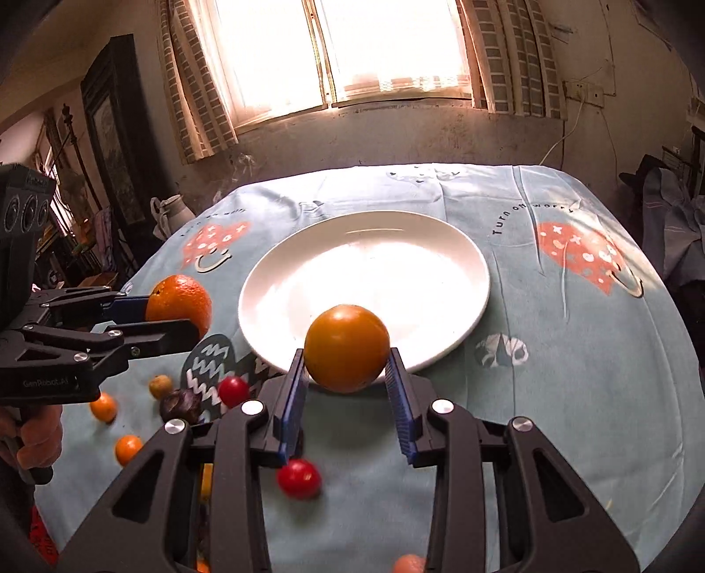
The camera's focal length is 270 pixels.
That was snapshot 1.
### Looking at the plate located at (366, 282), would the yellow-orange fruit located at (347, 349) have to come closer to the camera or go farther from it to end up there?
Farther.

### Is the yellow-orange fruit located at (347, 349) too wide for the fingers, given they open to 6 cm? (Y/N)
N.

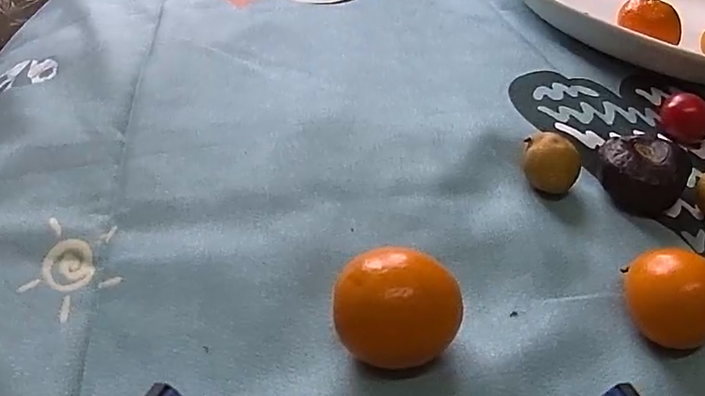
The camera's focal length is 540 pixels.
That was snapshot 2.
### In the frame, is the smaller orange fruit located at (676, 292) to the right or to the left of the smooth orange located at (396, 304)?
Right.

